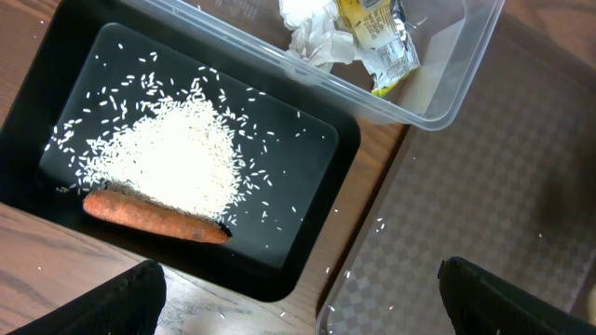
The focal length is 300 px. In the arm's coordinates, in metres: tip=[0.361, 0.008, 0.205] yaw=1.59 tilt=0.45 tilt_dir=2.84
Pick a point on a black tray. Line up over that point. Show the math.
Black tray: at (255, 265)
Where the gripper would land: (267, 195)
Gap right in the picture ≈ -0.011 m
Gap up in the picture ≈ -0.071 m
Picture right, in the arm's axes = (cos(yaw), sin(yaw)) = (cos(1.59), sin(1.59)) = (-0.019, 1.000)
Picture up, in the arm's axes = (-sin(yaw), cos(yaw)) = (-1.000, -0.019)
Move = gap right × picture right + gap up × picture up = -0.011 × (-0.019, 1.000) + (-0.071) × (-1.000, -0.019) = (0.071, -0.010) m
Goal = tip + move = (0.361, 0.008) + (0.071, -0.010) = (0.432, -0.002) m
Distance to move = √(0.071² + (-0.010)²) = 0.072 m
Lined up to begin with (within 0.02 m)? 0.072 ≥ 0.02, so no
